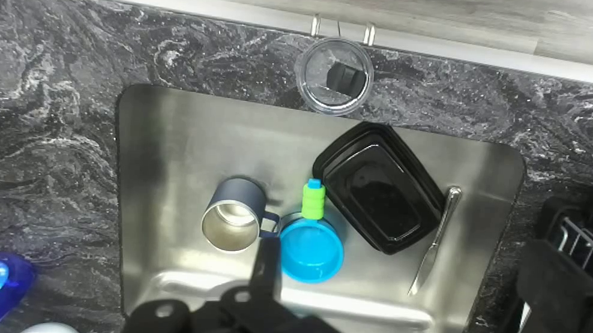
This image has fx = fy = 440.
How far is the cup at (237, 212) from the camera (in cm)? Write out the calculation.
Physical size ≈ 11.0 cm
Opposite edges: (201, 228), (265, 201)
Apparent size = sqrt((265 - 201)^2 + (228 - 201)^2) = 69 px
Depth = focal length * physical size / apparent size = 440 * 11.0 / 69 = 70.1 cm
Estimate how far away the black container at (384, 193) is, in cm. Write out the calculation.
Physical size ≈ 21.4 cm
Opposite edges: (340, 137), (421, 238)
Apparent size = sqrt((421 - 340)^2 + (238 - 137)^2) = 129 px
Depth = focal length * physical size / apparent size = 440 * 21.4 / 129 = 73.0 cm
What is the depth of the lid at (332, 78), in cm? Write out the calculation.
Physical size ≈ 8.7 cm
Opposite edges: (308, 103), (362, 49)
Apparent size = sqrt((362 - 308)^2 + (103 - 49)^2) = 76 px
Depth = focal length * physical size / apparent size = 440 * 8.7 / 76 = 50.4 cm
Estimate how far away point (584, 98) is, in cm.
52.3
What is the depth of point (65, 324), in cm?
72.8
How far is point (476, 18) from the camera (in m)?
0.613
